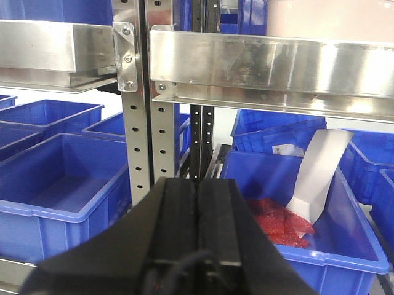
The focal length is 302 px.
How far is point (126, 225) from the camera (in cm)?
8.5
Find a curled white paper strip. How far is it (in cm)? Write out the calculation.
Position in the image: (320, 166)
Endpoints: (300, 216), (334, 129)
Apparent span = sqrt((334 - 300)^2 + (216 - 129)^2) = 93 px
True span ≈ 27.7 cm
Distance = focal length * true span / apparent span = 302 * 27.7 / 93 = 90.0 cm
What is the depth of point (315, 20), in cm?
39.1
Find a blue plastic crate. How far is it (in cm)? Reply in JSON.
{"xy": [332, 259], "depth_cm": 58.8}
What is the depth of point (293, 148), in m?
1.074
